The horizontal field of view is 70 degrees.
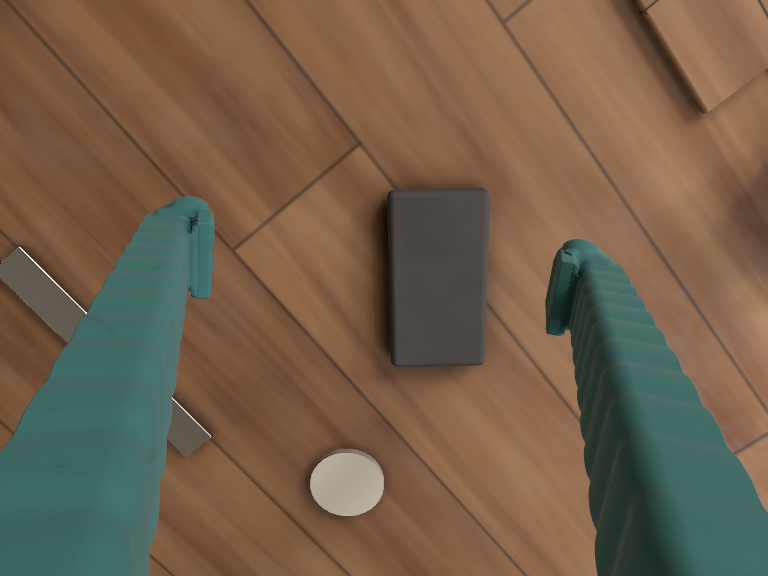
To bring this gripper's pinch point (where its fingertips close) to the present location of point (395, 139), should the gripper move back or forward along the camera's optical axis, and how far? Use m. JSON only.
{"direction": "forward", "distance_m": 0.074}

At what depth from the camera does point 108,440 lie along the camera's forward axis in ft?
0.30

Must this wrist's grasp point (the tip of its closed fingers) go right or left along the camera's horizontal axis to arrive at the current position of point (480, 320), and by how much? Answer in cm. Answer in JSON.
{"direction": "right", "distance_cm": 6.9}

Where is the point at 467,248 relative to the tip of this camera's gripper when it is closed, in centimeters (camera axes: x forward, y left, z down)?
(7.7, -5.8, -1.2)

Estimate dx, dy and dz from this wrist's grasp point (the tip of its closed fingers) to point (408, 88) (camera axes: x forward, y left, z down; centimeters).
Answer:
(6.5, -1.7, -11.8)

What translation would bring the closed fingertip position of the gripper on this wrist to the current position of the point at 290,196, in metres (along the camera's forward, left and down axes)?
(0.085, 0.066, -0.049)

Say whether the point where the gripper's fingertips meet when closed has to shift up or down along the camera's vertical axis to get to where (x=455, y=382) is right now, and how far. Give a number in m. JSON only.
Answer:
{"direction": "down", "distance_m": 0.089}

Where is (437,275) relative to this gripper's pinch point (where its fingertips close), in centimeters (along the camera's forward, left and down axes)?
(8.2, -3.8, 0.6)

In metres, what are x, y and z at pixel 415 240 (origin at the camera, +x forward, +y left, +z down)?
(0.378, -0.022, -0.033)

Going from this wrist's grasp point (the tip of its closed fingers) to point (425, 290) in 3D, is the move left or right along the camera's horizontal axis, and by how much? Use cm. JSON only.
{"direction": "right", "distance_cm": 2.9}

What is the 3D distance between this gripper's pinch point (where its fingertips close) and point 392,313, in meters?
0.10

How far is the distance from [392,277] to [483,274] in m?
0.06

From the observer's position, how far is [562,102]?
370 mm

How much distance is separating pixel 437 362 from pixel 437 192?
0.12m

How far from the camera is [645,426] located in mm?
117

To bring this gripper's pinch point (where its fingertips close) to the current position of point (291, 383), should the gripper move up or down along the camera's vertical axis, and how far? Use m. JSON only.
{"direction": "down", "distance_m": 0.089}

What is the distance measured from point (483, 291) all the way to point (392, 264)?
6.7 cm

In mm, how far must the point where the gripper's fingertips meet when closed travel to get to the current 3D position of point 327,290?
114

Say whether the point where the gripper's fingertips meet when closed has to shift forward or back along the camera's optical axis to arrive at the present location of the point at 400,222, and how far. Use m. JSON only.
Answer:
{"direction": "forward", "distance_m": 0.072}

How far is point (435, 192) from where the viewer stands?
1.216 ft
